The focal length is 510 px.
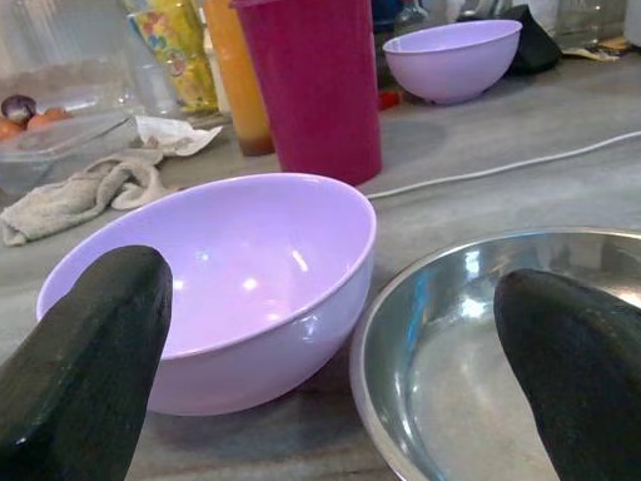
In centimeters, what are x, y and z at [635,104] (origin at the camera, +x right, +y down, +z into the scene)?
(26.3, -11.4, 43.1)

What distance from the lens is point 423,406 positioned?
18.6 centimetres

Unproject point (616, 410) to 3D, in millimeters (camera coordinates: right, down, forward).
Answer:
(38, 22, 66)

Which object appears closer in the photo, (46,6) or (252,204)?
(252,204)

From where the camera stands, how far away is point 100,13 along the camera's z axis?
0.653m

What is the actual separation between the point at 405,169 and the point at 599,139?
0.468 feet

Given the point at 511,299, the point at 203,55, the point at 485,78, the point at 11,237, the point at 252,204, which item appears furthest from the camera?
the point at 203,55

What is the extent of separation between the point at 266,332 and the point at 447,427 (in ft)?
0.245

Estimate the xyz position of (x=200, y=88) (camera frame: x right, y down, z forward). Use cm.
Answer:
(-15.3, -19.5, 64.8)

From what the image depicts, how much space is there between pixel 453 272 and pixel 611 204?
137 mm

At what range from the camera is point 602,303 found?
0.246 feet

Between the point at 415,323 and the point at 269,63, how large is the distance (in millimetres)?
227

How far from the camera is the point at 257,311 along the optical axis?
244 millimetres

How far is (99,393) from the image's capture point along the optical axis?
0.216 feet

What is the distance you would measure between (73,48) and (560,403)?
75.9 centimetres

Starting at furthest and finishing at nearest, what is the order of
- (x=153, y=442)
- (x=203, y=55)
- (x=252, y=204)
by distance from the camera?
(x=203, y=55) > (x=252, y=204) > (x=153, y=442)

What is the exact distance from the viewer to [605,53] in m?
0.571

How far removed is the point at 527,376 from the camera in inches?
3.48

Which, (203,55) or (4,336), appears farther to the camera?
(203,55)

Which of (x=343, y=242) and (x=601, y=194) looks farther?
(x=601, y=194)

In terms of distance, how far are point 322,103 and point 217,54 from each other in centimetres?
15.9

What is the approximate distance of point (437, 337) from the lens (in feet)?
0.690

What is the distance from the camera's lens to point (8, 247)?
0.419 m
